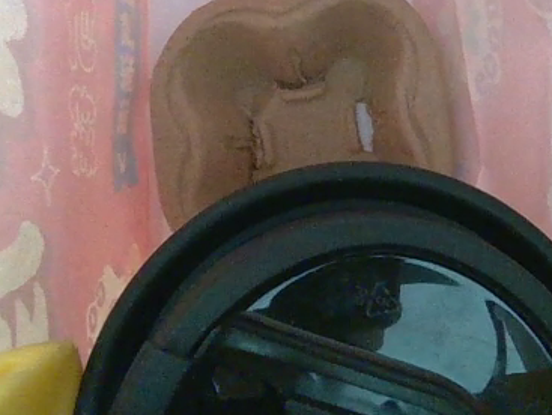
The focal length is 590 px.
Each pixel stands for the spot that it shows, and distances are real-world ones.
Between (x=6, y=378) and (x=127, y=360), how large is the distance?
1.5cm

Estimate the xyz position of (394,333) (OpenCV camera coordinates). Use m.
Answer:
(0.016, 0.017, 0.080)

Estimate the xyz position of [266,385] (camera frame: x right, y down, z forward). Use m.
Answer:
(-0.001, 0.023, 0.079)

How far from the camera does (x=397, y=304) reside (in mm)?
80

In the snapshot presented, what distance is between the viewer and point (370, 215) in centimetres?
8.1

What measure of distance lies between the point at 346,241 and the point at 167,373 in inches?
1.13

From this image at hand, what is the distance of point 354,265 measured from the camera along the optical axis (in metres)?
0.08

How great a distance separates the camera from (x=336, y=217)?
0.08 metres

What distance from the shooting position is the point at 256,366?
0.08 m

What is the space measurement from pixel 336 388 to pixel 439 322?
0.02m

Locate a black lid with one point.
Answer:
(354, 367)

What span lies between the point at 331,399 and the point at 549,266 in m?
0.04

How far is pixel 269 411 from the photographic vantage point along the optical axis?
7.9 cm

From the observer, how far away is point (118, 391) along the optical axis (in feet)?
0.30

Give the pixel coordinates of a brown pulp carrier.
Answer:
(301,98)

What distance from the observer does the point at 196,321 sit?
80mm
